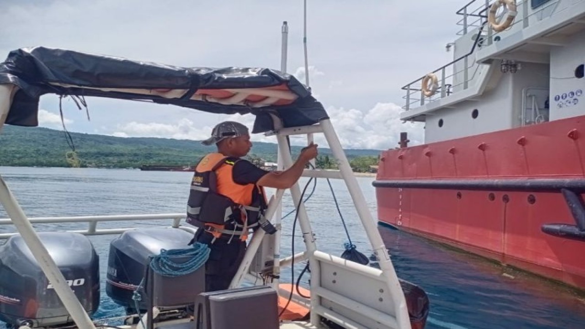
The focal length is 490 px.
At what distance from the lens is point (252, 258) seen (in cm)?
323

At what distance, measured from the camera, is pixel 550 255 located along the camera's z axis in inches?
276

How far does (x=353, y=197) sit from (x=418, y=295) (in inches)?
29.1

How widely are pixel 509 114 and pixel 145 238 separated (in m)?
8.37

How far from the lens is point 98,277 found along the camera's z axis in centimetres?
325

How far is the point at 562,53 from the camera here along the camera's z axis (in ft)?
27.8

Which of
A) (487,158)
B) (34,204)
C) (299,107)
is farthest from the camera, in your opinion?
(34,204)

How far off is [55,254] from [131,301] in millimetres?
644

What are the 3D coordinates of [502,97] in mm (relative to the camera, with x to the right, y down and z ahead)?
(4279, -1376, 10094)

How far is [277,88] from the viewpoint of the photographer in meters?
2.95

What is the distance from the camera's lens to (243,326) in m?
2.02

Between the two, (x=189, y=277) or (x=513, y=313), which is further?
(x=513, y=313)

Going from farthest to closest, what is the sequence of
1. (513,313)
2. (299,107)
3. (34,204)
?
(34,204)
(513,313)
(299,107)

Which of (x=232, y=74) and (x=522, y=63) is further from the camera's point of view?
(x=522, y=63)

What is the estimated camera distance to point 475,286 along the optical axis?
7664 mm

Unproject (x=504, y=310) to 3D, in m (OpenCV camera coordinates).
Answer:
(2.77, 1.91, 6.45)

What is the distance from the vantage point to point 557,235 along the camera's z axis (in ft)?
21.6

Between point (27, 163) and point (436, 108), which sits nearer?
point (436, 108)

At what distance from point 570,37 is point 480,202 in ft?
10.3

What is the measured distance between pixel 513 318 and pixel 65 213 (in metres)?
15.2

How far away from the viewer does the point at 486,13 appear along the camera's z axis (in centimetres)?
1146

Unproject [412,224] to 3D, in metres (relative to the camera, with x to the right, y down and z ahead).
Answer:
(2.82, 1.40, 11.60)

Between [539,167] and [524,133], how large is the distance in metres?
0.58
